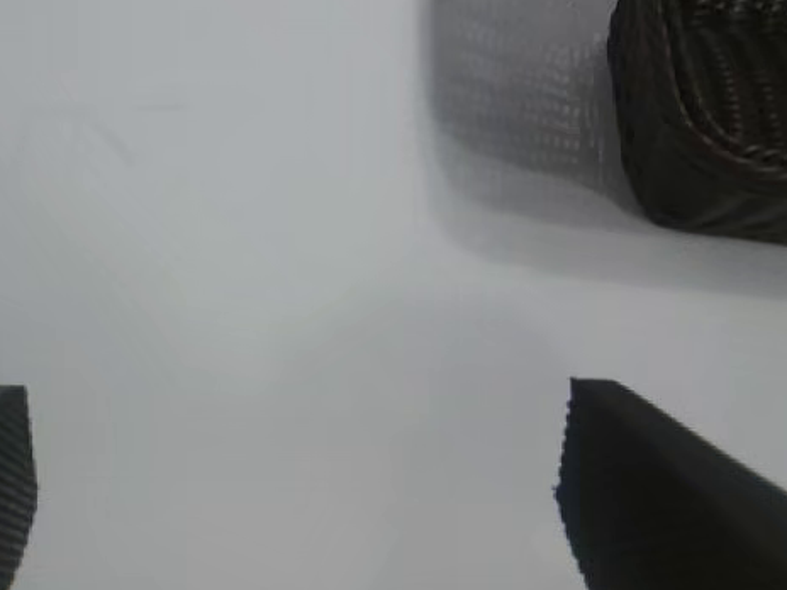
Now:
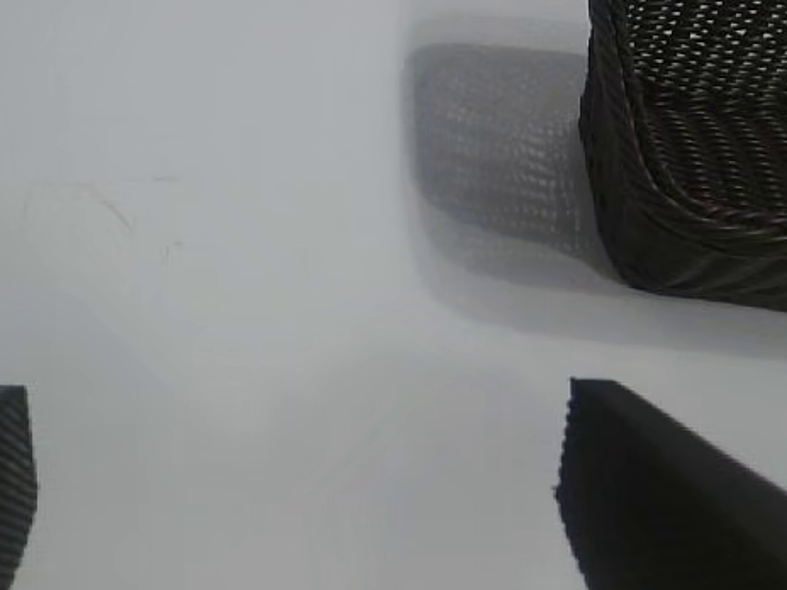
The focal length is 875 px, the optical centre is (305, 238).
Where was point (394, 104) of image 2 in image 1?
[410, 22]
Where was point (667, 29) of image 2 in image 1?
out of view
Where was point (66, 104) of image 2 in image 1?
[61, 22]
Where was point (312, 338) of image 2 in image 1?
[320, 277]
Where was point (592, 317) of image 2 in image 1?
[613, 256]
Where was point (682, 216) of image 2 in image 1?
[717, 156]
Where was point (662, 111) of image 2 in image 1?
[697, 32]
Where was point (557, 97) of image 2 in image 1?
[584, 15]
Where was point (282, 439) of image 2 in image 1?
[287, 383]
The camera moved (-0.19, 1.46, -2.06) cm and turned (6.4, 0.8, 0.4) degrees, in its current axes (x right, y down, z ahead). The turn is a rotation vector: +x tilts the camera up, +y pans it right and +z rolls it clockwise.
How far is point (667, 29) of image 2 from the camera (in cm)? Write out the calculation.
Match in image 1: out of view, so can't triangulate
Depth ~ 48.8 cm
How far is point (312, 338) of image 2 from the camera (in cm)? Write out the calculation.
Match in image 1: (320, 277)
Lens distortion: small
Without the rotation = (320, 277) rotated by (-6.4, -0.8, -0.4) degrees = (308, 376)
Parallax in y = 376 - 338 = 38 px
Pixels from centre = 376 - 238 = 138 px
Depth = (focal length * move down - pixels from centre * move ahead) / parallax = (875 * 1.46 - 138 * (-2.06)) / 38 = (1277.5 - (-284.28)) / 38 = 1561.78 / 38 = 41.1 cm
